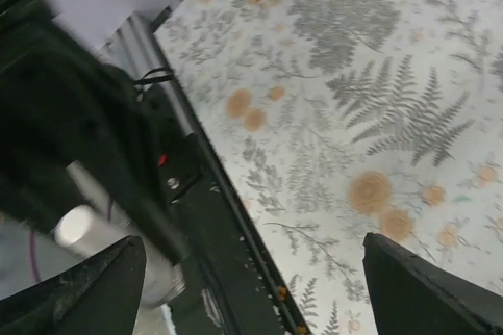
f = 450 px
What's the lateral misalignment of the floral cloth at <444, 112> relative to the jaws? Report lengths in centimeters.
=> Estimate: 16.3 centimeters right.
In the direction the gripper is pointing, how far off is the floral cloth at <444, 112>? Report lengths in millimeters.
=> 217 millimeters ahead.
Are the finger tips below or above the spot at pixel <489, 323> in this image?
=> In the image, the finger tips are above the spot at pixel <489, 323>.
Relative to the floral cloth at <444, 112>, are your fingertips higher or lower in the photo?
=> In the photo, the fingertips appear lower than the floral cloth at <444, 112>.
